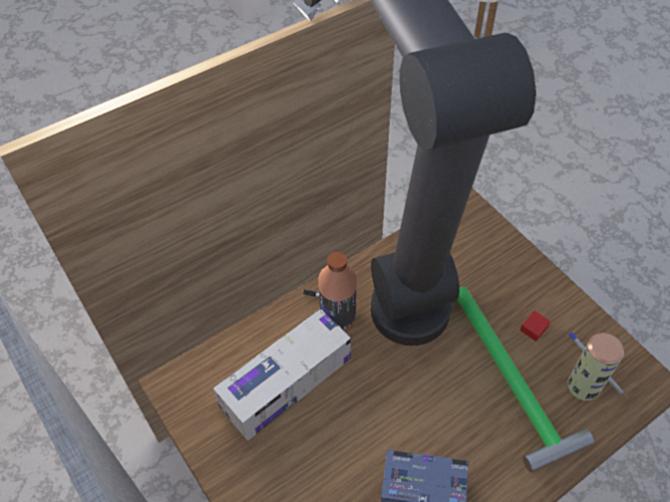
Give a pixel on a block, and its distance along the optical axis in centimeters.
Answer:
(534, 326), 121.3 centimeters

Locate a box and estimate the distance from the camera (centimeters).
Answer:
(283, 374), 111.3 centimeters

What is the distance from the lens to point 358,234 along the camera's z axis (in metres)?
1.861

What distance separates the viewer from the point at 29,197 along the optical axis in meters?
1.175

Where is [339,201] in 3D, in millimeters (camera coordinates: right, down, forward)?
(11, -116, 1706)

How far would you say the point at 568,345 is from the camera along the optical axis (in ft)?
3.977

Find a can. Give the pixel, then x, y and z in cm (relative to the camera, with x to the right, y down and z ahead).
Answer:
(595, 366), at (38.8, 17.2, 106.2)

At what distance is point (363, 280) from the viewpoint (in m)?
1.297

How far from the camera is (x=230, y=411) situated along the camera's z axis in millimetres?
1095

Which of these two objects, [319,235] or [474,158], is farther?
[319,235]

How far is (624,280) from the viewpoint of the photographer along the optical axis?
228.1 cm

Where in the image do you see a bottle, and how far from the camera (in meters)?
[338, 291], 1.131 meters

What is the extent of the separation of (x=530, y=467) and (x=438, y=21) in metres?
0.663

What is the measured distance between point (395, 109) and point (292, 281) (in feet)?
3.854

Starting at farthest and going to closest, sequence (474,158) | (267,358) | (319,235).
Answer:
(319,235) → (267,358) → (474,158)

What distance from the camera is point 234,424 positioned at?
113.4cm

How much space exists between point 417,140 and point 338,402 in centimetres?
51.6

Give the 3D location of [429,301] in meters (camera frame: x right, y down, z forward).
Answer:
(0.149, 0.080, 1.141)

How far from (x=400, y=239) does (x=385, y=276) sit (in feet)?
0.308

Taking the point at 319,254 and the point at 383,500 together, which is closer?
the point at 383,500

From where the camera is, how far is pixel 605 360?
1.046 metres
